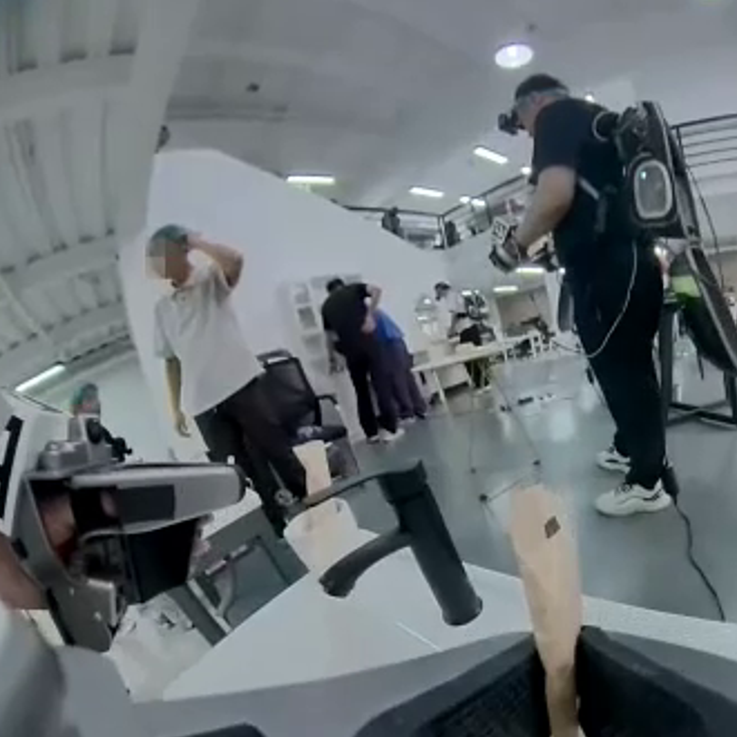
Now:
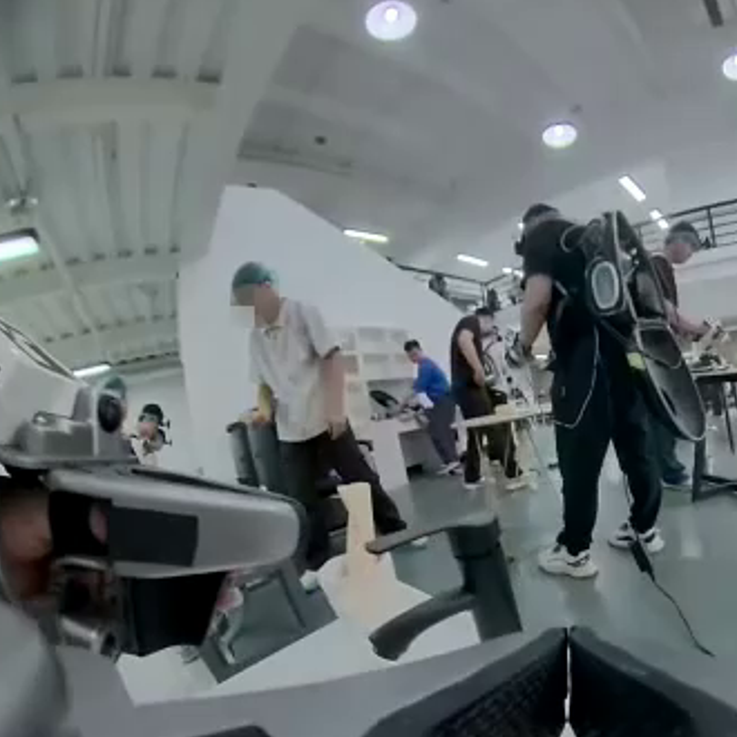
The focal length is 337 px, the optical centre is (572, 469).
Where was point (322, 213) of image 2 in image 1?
[261, 163]
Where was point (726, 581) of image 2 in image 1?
[693, 507]
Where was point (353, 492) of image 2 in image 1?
[309, 451]
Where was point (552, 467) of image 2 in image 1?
[525, 402]
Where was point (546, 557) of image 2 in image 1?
[521, 491]
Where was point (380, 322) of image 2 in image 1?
[334, 270]
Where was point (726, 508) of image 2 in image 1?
[694, 434]
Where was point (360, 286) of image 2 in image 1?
[308, 236]
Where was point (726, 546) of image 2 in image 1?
[694, 471]
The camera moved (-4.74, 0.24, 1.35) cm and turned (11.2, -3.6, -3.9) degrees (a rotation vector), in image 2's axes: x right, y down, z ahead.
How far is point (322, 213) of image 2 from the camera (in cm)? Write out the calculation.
Match in image 1: (261, 163)
Lens distortion: too large to triangulate
Depth ≈ 511.0 cm
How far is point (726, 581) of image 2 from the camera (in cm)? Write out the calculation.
Match in image 1: (693, 507)
Lens distortion: too large to triangulate
Depth ≈ 114.4 cm
